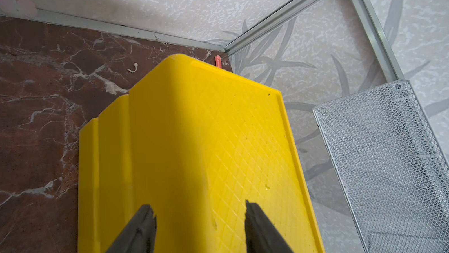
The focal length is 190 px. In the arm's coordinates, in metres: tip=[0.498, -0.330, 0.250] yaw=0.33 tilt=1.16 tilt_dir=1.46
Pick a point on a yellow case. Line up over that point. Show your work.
Yellow case: pixel (192, 147)
Spot straight below the gripper: (177, 214)
Offset right in the image ≈ -0.001 m
Offset up in the image ≈ 0.033 m
Image right, in the arm's axes = (cos(yaw), sin(yaw)) = (cos(0.33), sin(0.33)) = (0.946, 0.324)
Image up, in the arm's axes = (-sin(yaw), cos(yaw)) = (-0.324, 0.946)
Move = offset right × image right + offset up × image up = -0.001 × (0.946, 0.324) + 0.033 × (-0.324, 0.946) = (-0.012, 0.031) m
New position = tip + move = (0.498, -0.330) + (-0.012, 0.031) = (0.486, -0.299) m
Distance to move = √((-0.012)² + 0.031²) = 0.033 m
Already lined up (within 0.02 m)? 0.033 ≥ 0.02, so no
